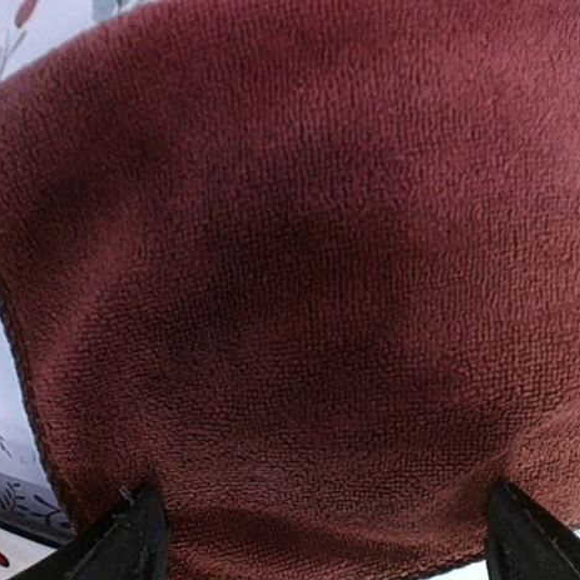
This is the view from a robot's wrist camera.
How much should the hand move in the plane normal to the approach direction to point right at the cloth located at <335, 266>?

Right 0.2cm and up 5.6cm.

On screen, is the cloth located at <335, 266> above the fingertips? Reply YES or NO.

YES.

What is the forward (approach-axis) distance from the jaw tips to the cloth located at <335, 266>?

1.5cm.

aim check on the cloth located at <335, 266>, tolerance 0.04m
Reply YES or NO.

NO.

